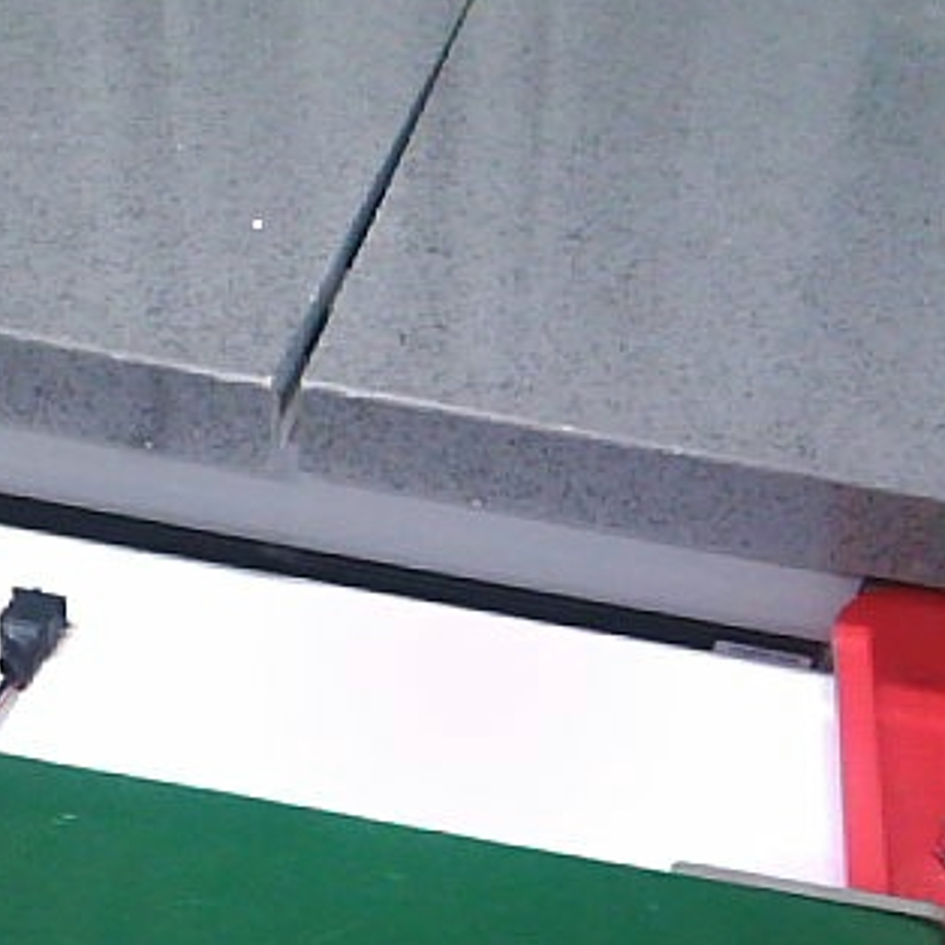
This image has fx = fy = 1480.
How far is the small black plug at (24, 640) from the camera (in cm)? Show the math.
Real span ≈ 3.5 cm
Endpoints: (7, 676), (47, 595)
Span in pixels = √((47 - 7)² + (676 - 595)²) = 90 px
Distance = focal length × real span / span in pixels = 1480 × 3.5 / 90 = 57.6 cm
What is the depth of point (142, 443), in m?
0.55
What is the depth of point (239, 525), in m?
0.59
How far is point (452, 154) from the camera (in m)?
0.67
